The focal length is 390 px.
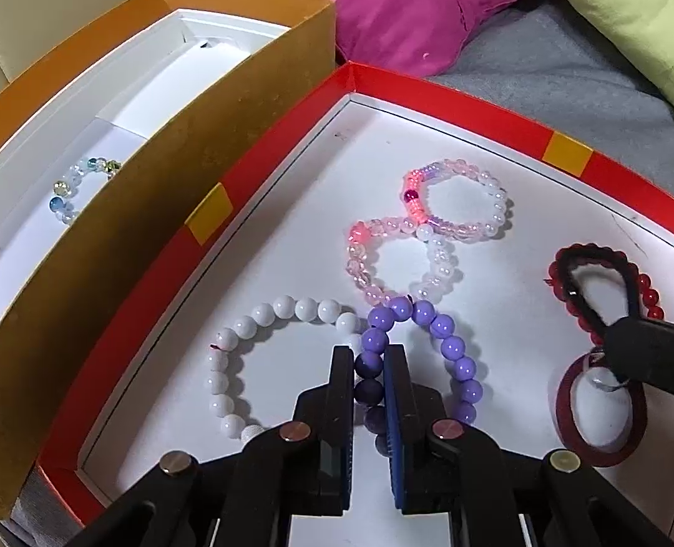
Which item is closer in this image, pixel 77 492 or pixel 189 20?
pixel 77 492

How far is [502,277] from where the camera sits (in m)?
0.160

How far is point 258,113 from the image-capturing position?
191mm

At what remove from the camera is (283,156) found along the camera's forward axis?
0.190m

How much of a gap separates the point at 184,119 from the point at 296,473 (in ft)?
0.475

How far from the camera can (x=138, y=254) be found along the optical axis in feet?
0.511

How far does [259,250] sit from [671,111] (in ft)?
1.369

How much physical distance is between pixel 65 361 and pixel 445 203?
193 millimetres

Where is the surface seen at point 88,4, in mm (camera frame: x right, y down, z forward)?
(-232, -238, 227)

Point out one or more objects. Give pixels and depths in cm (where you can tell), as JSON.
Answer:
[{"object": "dark red ring", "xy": [600, 411]}, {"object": "white bead bracelet", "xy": [251, 361]}, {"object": "yellow-green bolster", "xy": [644, 18], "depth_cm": 20.2}, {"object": "orange box", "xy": [51, 280], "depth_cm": 11.7}, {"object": "red tray", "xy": [644, 193], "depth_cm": 15.9}, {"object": "small pale bead bracelet", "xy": [79, 189]}]

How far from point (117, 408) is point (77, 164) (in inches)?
6.21

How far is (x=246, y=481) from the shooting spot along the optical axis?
0.065 metres

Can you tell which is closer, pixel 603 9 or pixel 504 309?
pixel 504 309

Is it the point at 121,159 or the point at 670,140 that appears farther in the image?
the point at 670,140

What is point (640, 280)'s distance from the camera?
14.8 cm

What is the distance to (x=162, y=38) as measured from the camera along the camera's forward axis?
238 millimetres

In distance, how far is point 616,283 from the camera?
0.155 meters

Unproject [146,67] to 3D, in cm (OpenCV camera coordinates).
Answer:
(-15.1, -15.7, 24.1)
